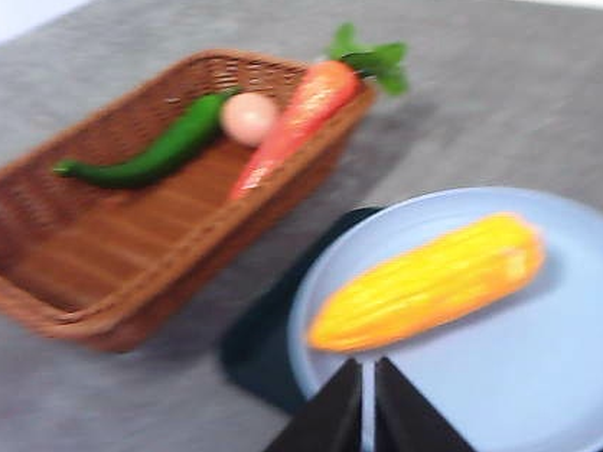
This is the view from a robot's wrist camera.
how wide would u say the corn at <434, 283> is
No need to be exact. That'd be about 4 cm.
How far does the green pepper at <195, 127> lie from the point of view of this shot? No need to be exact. Its depth is about 53 cm.
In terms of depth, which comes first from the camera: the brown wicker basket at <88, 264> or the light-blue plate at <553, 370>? The light-blue plate is nearer.
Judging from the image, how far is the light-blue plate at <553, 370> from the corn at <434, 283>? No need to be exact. approx 8 cm
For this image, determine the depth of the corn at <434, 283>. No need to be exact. 35 cm, roughly.
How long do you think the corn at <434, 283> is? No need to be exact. About 14 cm, I think.
